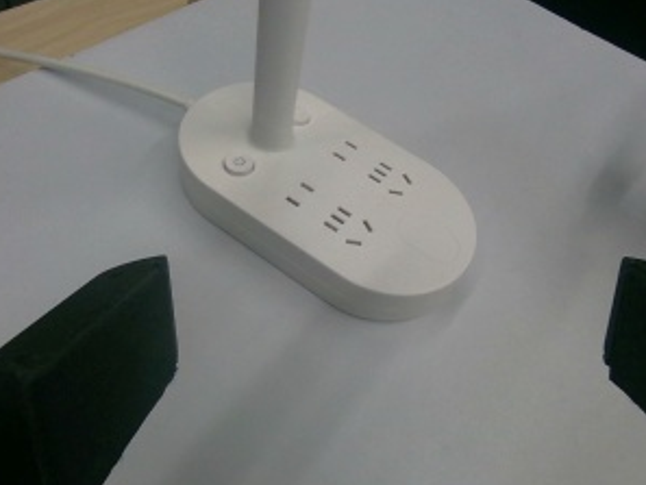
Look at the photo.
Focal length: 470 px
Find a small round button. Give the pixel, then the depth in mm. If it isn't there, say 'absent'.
(238, 166), 248 millimeters
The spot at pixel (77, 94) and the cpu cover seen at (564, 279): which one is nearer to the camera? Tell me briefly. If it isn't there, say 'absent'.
absent
